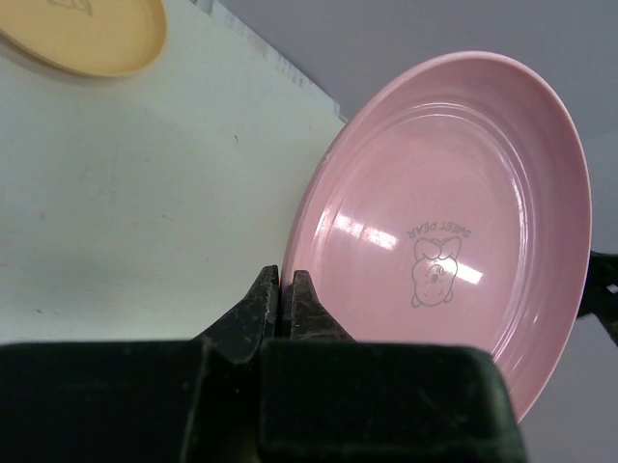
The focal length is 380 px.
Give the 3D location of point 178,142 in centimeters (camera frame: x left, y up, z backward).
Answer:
(14.5, 10.9, -44.4)

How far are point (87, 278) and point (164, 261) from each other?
0.253 feet

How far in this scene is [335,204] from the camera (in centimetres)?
15.7

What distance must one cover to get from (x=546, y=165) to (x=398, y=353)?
0.710ft

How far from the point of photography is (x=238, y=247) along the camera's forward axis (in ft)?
1.55

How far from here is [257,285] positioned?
4.67 inches

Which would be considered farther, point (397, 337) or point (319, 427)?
point (397, 337)

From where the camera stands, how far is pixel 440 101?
0.17 meters

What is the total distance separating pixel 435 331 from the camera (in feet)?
0.65

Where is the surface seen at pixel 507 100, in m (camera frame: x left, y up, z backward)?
(-0.096, 0.063, -0.175)

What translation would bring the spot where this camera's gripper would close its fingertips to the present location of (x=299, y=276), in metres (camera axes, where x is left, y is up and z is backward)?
(-0.005, 0.003, 0.018)

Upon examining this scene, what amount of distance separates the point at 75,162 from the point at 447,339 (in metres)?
0.35

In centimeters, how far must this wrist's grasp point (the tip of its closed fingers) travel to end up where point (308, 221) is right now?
2.7

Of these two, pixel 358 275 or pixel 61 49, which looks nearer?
pixel 358 275

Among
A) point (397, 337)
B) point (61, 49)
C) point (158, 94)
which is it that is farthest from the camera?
point (158, 94)

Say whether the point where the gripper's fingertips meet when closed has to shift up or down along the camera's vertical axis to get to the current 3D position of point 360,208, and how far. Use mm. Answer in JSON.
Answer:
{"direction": "up", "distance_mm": 28}

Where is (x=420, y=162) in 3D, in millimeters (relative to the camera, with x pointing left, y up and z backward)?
(-55, 34, -175)

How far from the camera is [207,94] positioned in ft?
1.63

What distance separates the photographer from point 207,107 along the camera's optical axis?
1.607 feet

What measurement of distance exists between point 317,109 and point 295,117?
2.88 inches

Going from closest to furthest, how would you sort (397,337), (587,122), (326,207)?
(326,207) < (397,337) < (587,122)

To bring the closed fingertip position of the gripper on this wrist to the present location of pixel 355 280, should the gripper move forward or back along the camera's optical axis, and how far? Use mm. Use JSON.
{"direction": "forward", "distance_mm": 21}

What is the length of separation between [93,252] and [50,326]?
0.236ft

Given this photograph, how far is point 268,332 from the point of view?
0.09 m

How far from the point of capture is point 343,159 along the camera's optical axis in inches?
5.73

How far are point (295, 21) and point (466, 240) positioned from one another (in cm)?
53.4

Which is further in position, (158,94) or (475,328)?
(158,94)
